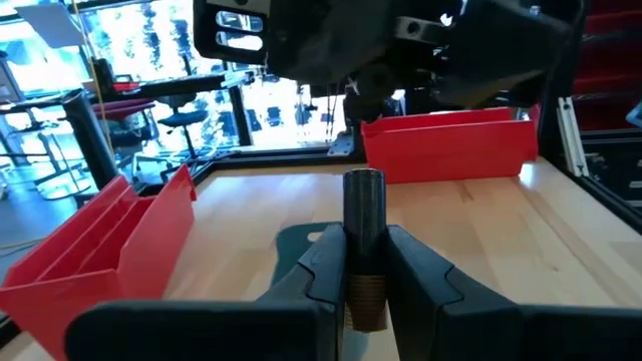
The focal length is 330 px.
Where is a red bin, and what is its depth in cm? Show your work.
Location: (453, 145)
Edges: (366, 151), (536, 140)
Span in the image = sqrt((536 - 366)**2 + (151 - 140)**2) = 170 px
Physical span ~ 28.9 cm
Depth = focal length * physical span / span in the image = 330 * 28.9 / 170 = 56.1 cm
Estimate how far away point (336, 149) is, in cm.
79.2
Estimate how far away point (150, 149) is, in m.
3.53
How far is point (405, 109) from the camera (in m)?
0.98
